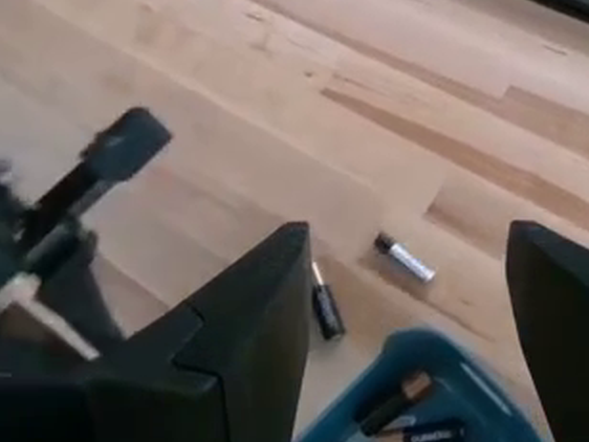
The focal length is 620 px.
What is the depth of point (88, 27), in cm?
51.7
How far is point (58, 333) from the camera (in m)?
0.24
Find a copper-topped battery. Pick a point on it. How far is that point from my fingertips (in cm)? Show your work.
Where the fingertips would meet: pixel (419, 248), depth: about 10.9 cm
Copper-topped battery: pixel (389, 406), depth: about 34.8 cm
Forward = object depth - fingertip depth = 34.8 - 10.9 = 23.9 cm
Right of the fingertips: about 0.6 cm
Down from the fingertips: about 13.0 cm
Straight-line distance = sqrt(forward^2 + right^2 + down^2) = sqrt(23.9^2 + 0.6^2 + 13.0^2) = 27.2 cm
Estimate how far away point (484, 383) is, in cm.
31.4
